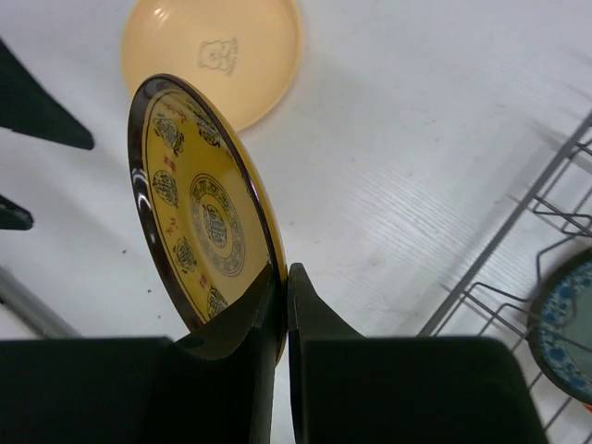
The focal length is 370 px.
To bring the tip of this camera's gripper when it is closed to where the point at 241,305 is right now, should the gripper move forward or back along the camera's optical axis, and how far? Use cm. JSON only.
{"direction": "back", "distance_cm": 5.1}

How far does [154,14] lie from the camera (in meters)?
0.401

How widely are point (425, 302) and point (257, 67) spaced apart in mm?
298

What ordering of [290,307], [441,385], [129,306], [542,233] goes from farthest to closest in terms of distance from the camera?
[129,306]
[542,233]
[290,307]
[441,385]

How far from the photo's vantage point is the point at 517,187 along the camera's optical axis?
1.153ft

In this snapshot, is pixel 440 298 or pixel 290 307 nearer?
pixel 290 307

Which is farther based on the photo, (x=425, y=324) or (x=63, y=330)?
(x=63, y=330)

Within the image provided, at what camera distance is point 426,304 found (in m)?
0.355

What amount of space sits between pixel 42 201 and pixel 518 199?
0.514 meters

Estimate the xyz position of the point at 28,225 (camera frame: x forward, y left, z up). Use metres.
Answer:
(0.203, 0.152, 0.000)

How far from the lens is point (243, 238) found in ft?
0.558

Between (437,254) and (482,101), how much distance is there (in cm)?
16.0

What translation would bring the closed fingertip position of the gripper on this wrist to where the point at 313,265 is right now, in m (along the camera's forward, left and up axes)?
(0.223, -0.021, -0.022)

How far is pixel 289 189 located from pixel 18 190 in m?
0.322

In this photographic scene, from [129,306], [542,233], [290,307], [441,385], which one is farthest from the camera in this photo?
[129,306]

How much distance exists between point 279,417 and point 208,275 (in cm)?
16.0

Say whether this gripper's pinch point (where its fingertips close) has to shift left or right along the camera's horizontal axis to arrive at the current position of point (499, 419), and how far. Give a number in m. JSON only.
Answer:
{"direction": "right", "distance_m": 0.021}

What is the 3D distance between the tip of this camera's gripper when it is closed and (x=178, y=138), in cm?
9.3

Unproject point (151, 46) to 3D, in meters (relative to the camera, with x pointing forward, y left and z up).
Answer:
(0.404, 0.164, 0.198)

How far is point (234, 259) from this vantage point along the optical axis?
0.603 ft

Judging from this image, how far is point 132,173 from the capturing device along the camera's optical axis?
0.721ft

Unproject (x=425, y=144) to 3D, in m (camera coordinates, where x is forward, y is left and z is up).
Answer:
(0.366, -0.128, 0.080)

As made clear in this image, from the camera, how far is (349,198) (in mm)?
372

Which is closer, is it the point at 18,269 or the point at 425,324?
the point at 425,324

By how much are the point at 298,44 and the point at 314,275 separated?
235mm

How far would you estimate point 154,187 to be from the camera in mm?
219

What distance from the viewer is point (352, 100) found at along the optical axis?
379 millimetres
